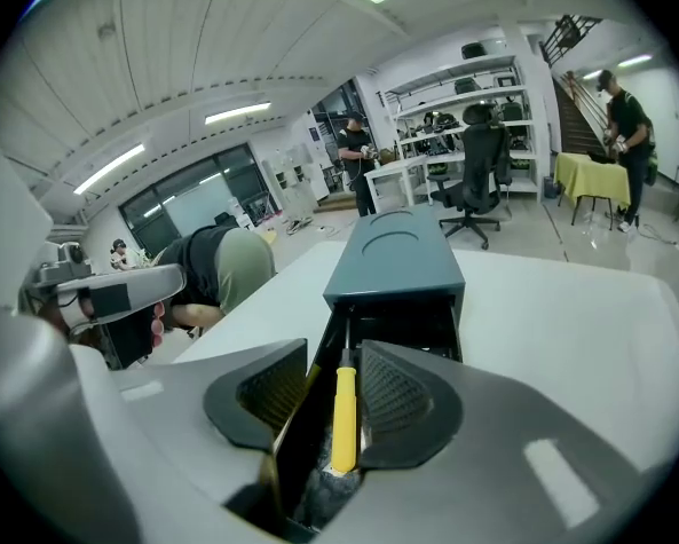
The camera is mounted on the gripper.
**Please give distance of pixel [442, 238] from pixel [304, 244]. Measure in centimetres. Reply in plain English.**
Straight line: 290 cm.

**How much farther from the viewer is pixel [293, 194] than pixel [304, 244] in centimetres? Reply in plain English.**
by 120 cm

**Please tell me the depth of pixel [284, 308] as seen from the camera. Measure in centimetres. Reply in plain English.**
The depth is 33 cm.

**Is pixel [229, 138] out past 200 cm from the camera? Answer yes or no.**
Yes.

**Which lies at a shorter distance from the camera: pixel [415, 183] or pixel [442, 238]? Reply in plain English.**
Pixel [442, 238], by the look of it.

**How far away from the viewer does pixel [290, 329] sit in centimetres? Reply in plain English.**
Around 28 cm.

